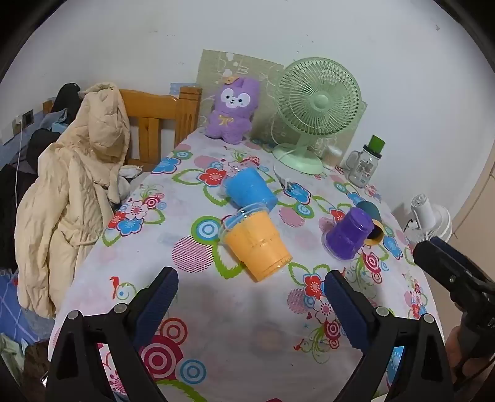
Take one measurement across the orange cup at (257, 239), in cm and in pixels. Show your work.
Real size ≈ 6.0 cm
Opposite edges: (235, 255), (275, 228)
Size in pixels = √((275 - 235)² + (255 - 228)²) = 48 px
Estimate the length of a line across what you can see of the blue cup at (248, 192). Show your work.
Real size ≈ 6.2 cm
Opposite edges: (235, 203), (265, 181)
Size in pixels = √((265 - 235)² + (203 - 181)²) = 37 px
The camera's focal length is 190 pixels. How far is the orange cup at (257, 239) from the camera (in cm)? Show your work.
Depth = focal length · real size / size in pixels = 190 · 6.0 / 48 = 23.8 cm
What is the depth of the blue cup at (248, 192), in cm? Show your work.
Depth = focal length · real size / size in pixels = 190 · 6.2 / 37 = 31.8 cm
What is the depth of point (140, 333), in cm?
6.0
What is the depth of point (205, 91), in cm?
53.4
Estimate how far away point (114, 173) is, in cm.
49.0
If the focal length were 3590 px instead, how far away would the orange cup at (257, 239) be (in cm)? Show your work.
Depth = focal length · real size / size in pixels = 3590 · 6.0 / 48 = 448.8 cm
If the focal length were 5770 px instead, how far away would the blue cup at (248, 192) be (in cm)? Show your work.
Depth = focal length · real size / size in pixels = 5770 · 6.2 / 37 = 966.9 cm
